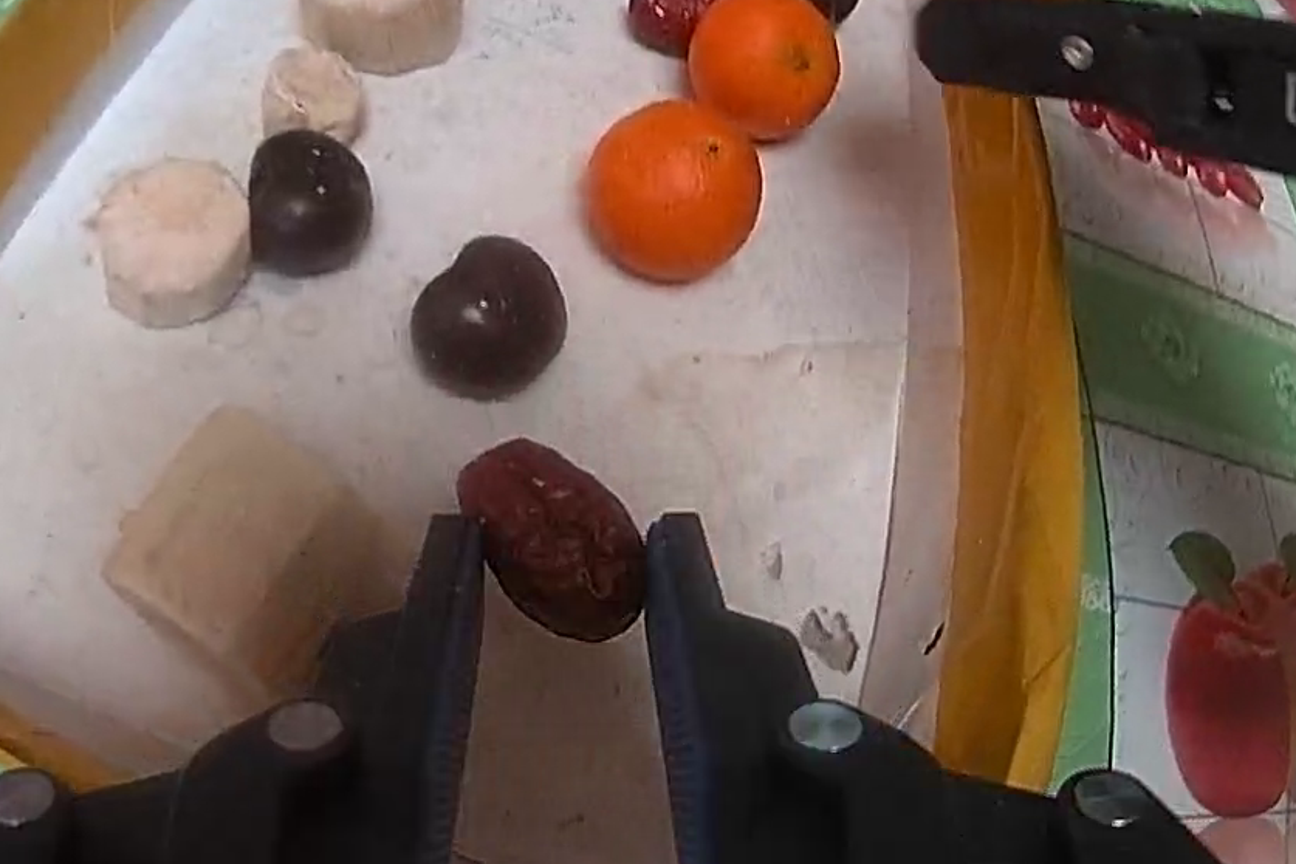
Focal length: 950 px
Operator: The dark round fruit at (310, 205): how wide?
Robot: 23 millimeters
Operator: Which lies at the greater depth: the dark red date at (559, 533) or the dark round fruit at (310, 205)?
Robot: The dark round fruit
